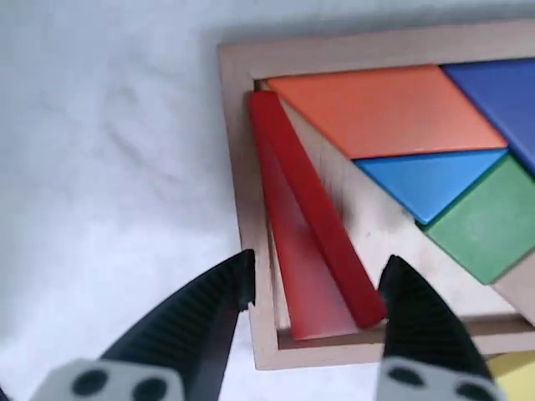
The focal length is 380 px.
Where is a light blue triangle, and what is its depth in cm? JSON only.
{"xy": [424, 183], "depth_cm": 12.6}
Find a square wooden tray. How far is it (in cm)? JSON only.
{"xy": [381, 230], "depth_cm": 13.9}
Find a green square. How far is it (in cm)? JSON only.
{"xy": [486, 231], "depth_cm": 13.4}
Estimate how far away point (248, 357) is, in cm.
16.1
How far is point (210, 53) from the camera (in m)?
0.116
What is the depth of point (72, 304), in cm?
14.7
